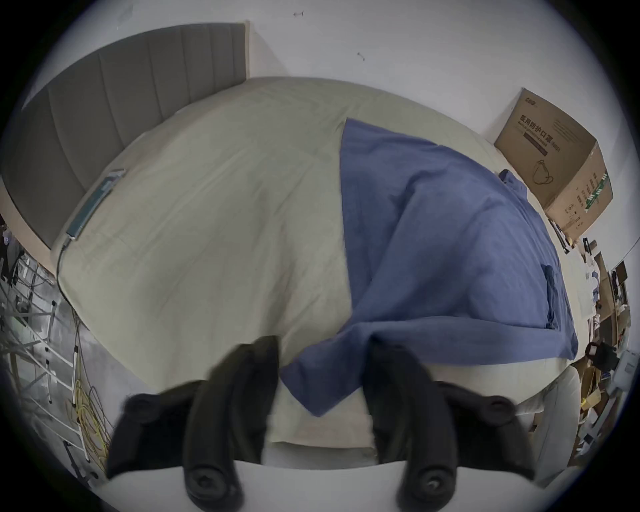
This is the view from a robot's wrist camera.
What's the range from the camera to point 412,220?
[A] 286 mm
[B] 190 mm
B
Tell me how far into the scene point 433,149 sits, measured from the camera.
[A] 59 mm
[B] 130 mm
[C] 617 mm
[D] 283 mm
D
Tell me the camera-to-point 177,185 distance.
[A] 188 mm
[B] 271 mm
A
